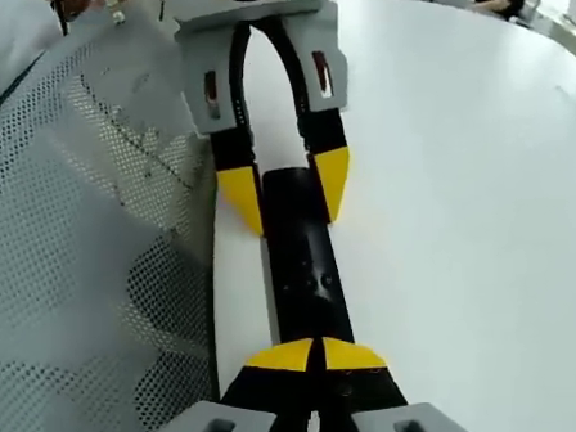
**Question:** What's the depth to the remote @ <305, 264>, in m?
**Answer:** roughly 0.150 metres

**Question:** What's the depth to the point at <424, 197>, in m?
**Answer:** roughly 0.177 metres

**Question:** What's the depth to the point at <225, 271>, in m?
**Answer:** roughly 0.165 metres

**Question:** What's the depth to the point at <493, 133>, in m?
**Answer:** roughly 0.208 metres

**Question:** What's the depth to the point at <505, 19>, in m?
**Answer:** roughly 0.942 metres

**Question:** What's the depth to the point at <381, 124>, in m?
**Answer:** roughly 0.223 metres

